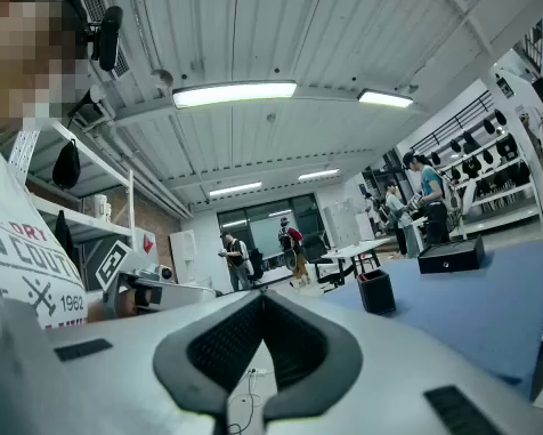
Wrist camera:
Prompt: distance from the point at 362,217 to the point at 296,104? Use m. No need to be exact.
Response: 4.25 metres

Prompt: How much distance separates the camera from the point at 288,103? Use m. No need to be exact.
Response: 2.07 metres

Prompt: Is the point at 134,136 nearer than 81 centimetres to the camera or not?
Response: No

